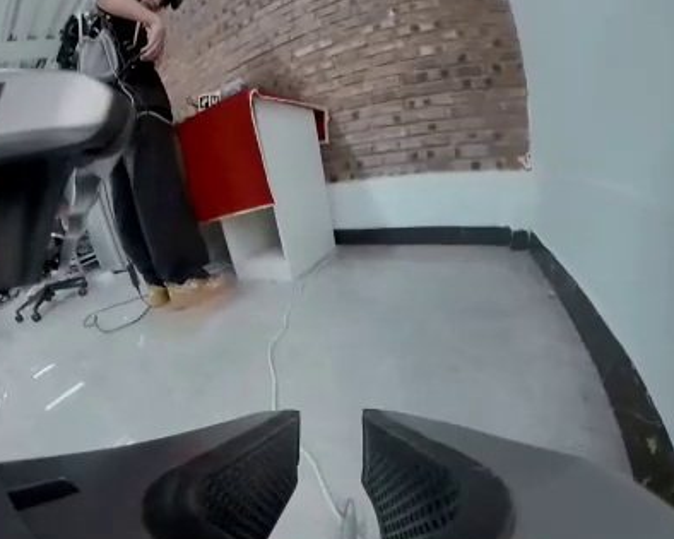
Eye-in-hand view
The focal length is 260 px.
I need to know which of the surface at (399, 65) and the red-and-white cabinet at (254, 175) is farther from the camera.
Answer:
It's the surface at (399, 65).
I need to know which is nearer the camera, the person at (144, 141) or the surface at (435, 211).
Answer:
The person at (144, 141), I think.
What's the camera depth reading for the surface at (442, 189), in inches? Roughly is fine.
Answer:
Looks like 45 inches.
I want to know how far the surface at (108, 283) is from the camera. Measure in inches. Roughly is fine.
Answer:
Approximately 57 inches.
